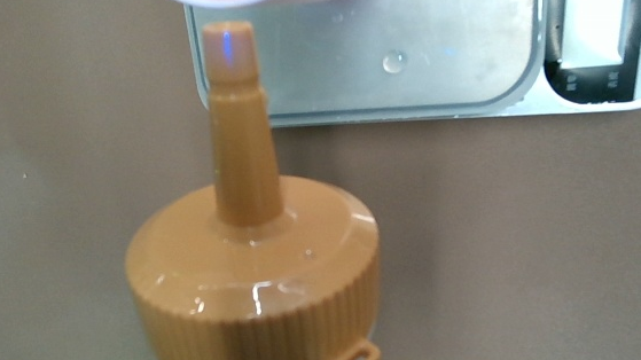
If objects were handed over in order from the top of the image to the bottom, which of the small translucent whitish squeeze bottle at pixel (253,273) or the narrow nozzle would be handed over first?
the narrow nozzle

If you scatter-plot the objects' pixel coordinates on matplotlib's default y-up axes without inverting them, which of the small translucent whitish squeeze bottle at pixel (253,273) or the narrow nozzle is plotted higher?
the small translucent whitish squeeze bottle

